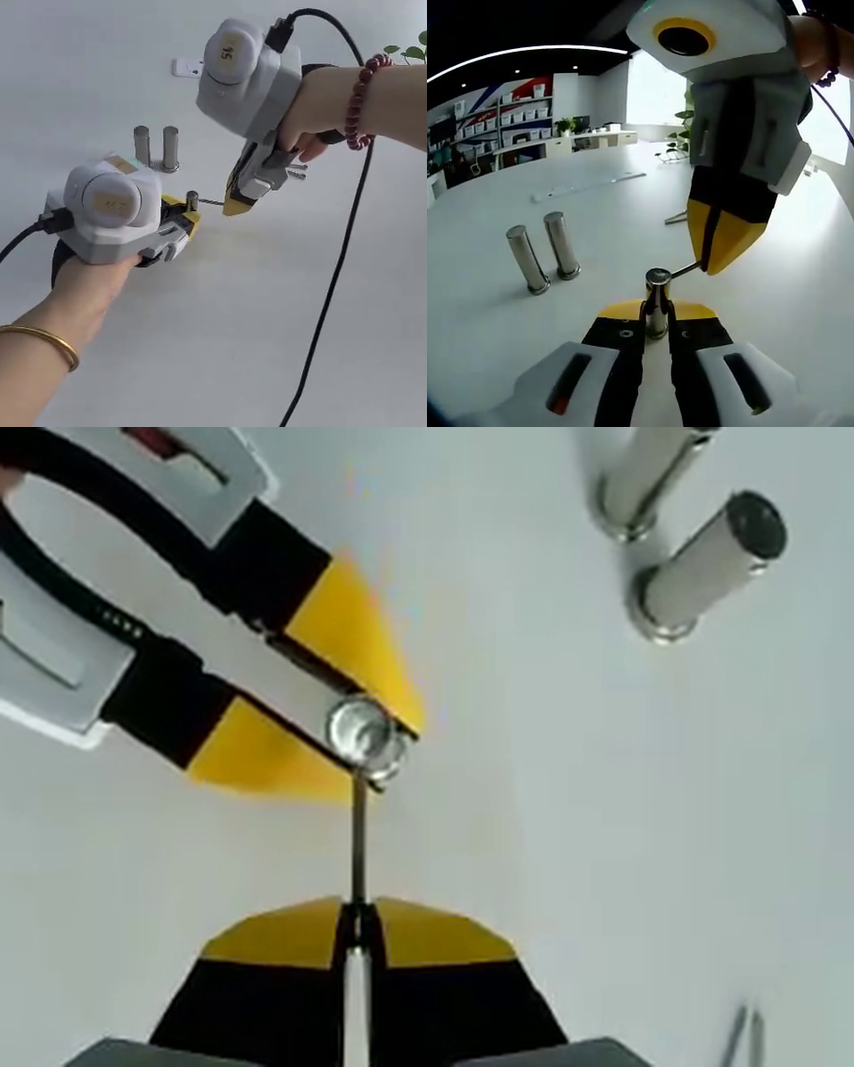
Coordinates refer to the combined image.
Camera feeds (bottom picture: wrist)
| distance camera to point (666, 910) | 18 cm |
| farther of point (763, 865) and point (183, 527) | point (763, 865) |
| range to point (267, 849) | 17 cm |
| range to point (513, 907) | 17 cm |
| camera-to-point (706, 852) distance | 18 cm |
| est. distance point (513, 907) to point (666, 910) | 5 cm |
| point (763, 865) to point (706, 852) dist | 3 cm |
